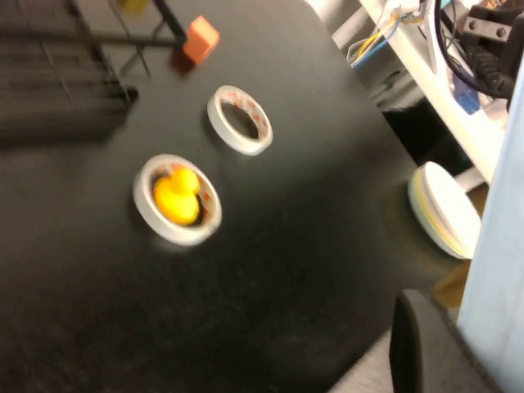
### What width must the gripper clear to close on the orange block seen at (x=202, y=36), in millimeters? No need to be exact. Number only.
40

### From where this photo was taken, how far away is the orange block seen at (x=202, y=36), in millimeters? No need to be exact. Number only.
690

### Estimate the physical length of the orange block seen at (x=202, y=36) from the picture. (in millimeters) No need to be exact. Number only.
57

